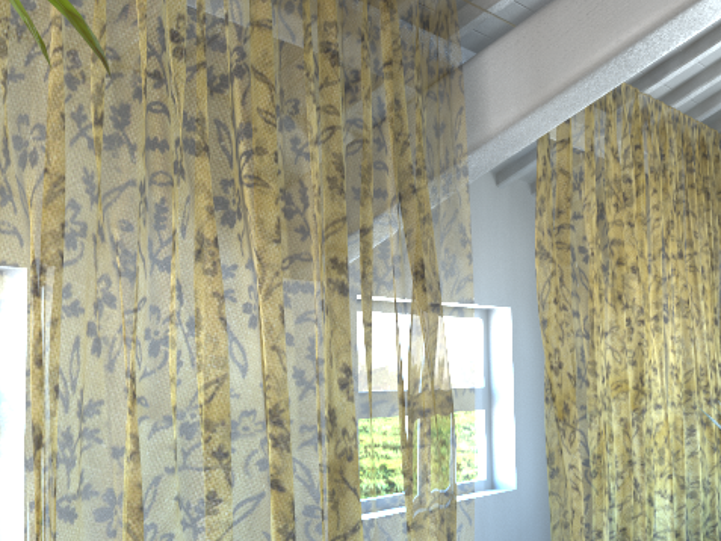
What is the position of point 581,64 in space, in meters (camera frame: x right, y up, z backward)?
(0.76, 0.72, -4.58)

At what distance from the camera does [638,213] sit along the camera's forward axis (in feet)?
61.2

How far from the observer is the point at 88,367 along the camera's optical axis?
722cm

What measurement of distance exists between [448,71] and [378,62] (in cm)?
81

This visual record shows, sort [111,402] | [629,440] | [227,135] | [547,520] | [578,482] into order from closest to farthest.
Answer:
[547,520], [111,402], [227,135], [578,482], [629,440]

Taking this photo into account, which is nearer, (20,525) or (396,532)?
(20,525)

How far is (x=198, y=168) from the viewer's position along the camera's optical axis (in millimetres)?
11979

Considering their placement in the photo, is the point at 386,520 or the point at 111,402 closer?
the point at 111,402

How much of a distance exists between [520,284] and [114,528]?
2.44m

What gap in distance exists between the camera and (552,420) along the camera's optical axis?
13548 mm

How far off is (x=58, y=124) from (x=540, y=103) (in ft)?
27.1

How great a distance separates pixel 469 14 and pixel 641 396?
10.1 meters

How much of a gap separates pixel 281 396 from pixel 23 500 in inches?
160

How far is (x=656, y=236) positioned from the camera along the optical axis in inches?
754

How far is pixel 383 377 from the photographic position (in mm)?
9275

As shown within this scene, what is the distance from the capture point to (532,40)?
15.4 ft

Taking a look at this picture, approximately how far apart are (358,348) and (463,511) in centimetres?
141

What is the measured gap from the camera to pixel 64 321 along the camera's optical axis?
7.77m

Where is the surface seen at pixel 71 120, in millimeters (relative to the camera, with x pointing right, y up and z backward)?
(-1695, 894, -8185)

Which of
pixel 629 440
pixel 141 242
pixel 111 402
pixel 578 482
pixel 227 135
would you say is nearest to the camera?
pixel 141 242

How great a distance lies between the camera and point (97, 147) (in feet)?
33.9

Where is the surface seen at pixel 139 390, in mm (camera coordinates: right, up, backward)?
(-1134, -622, -7177)

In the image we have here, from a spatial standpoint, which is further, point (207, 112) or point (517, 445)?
point (207, 112)
